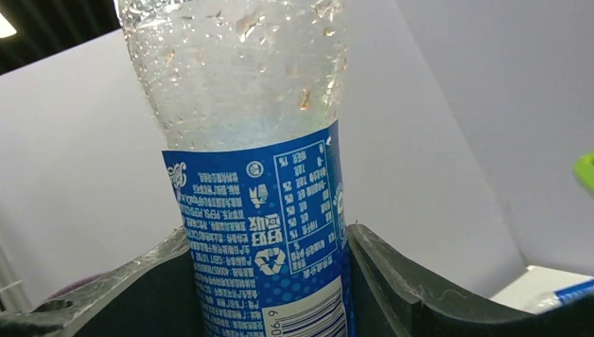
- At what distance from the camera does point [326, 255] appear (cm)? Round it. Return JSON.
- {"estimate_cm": 10}
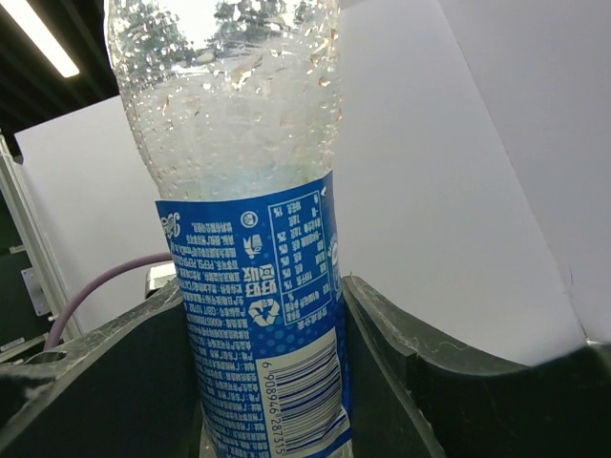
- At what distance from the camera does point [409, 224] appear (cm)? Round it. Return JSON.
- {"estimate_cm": 94}
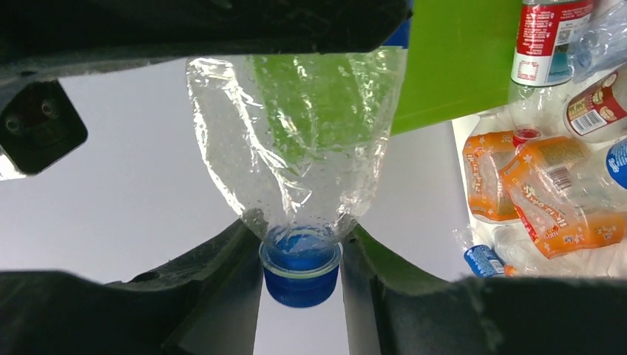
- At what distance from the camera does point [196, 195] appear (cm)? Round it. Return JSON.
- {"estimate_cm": 68}
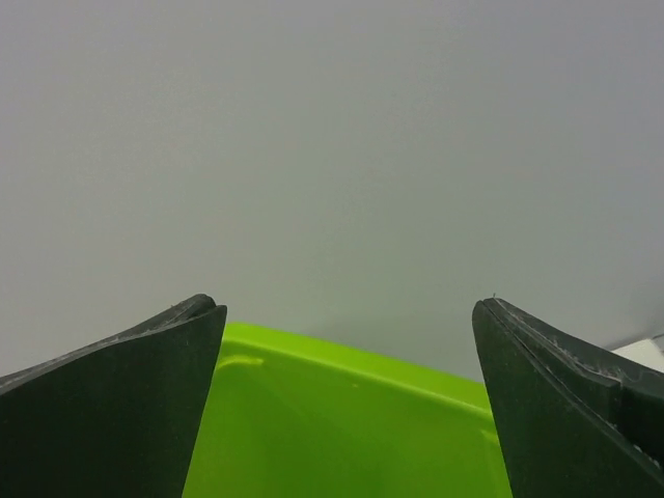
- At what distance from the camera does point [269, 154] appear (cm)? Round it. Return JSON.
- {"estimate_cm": 36}
